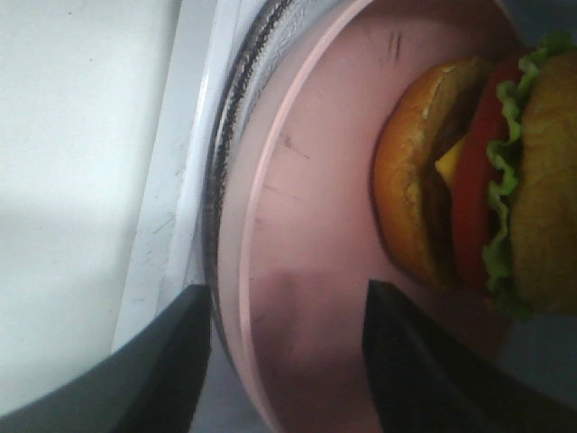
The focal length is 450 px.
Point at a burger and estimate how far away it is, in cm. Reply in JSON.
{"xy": [470, 171], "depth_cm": 16.2}
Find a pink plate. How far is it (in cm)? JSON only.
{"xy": [315, 180], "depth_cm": 18.1}
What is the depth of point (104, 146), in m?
0.177
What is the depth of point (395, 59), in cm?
20.1
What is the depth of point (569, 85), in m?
0.148
